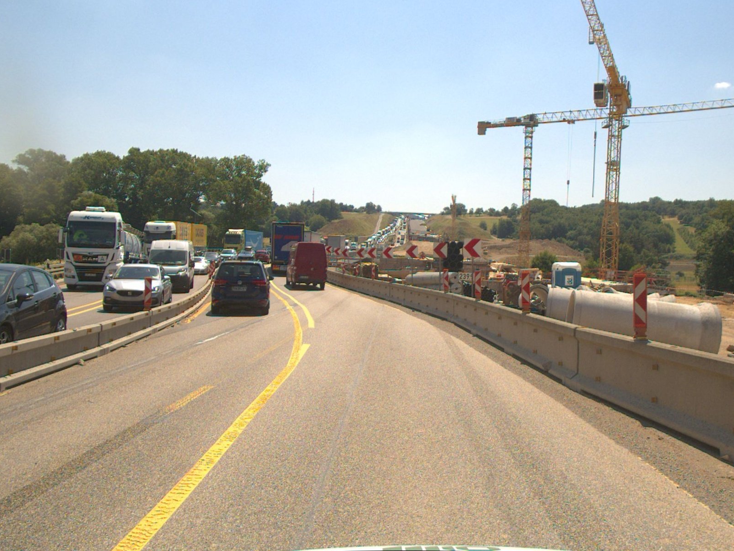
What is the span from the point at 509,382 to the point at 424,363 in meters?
2.26

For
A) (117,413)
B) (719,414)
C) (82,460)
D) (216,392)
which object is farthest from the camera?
(216,392)

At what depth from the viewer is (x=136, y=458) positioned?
6.06 meters

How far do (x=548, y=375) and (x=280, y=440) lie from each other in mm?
5374

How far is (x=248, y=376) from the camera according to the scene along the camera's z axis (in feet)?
34.6

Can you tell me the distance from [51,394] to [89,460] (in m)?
3.33

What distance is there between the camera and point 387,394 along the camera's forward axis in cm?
934

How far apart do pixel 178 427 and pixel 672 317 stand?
1188cm

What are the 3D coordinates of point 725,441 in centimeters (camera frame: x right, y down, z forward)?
(308, 137, 625)

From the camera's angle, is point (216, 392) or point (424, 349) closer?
point (216, 392)

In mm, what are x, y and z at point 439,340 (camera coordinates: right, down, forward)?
(1629, 1375, 16513)

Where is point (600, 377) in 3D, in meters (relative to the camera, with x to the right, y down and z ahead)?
(2.87, 1.20, 9.01)

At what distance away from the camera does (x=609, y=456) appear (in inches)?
241

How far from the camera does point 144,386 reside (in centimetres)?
958

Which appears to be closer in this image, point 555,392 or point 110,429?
point 110,429

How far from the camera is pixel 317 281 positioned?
141ft

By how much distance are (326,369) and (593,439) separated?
5.38 metres

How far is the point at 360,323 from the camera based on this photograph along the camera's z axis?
68.3ft

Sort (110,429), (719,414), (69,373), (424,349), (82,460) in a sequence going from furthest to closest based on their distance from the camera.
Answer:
(424,349)
(69,373)
(110,429)
(719,414)
(82,460)

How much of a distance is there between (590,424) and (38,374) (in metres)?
7.05

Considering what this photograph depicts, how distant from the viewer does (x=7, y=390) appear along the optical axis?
909 centimetres

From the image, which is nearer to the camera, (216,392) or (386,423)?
(386,423)

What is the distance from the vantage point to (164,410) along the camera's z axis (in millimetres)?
8011
